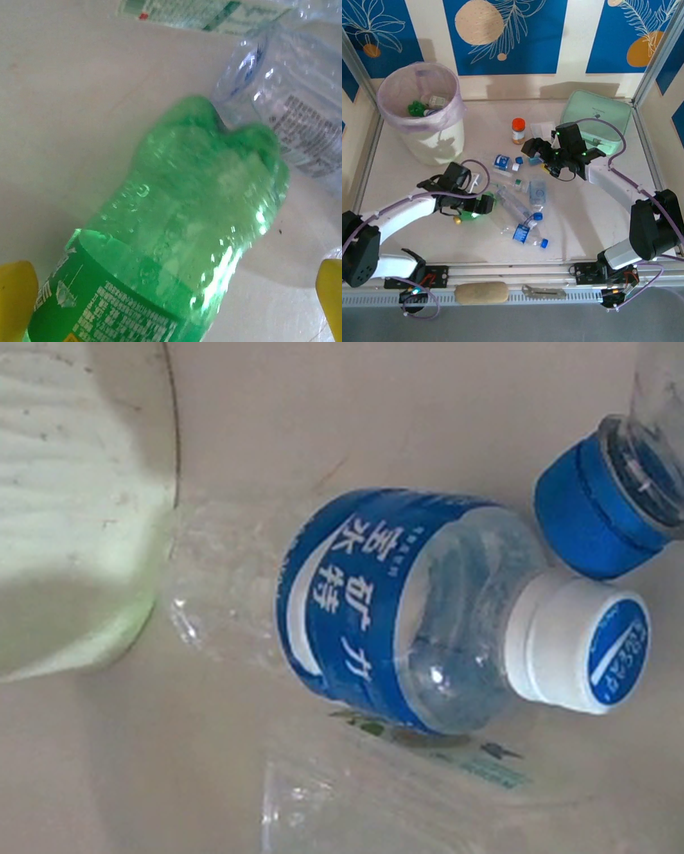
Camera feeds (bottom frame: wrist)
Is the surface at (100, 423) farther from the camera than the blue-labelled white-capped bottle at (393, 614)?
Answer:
Yes
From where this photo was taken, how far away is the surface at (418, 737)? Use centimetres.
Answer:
24.2 centimetres
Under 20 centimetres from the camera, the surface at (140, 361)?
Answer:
No
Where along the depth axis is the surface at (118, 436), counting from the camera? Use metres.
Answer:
0.377 metres
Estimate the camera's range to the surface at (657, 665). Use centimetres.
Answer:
22.5 centimetres
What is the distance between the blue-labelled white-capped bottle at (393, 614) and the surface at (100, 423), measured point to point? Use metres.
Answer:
0.208 metres
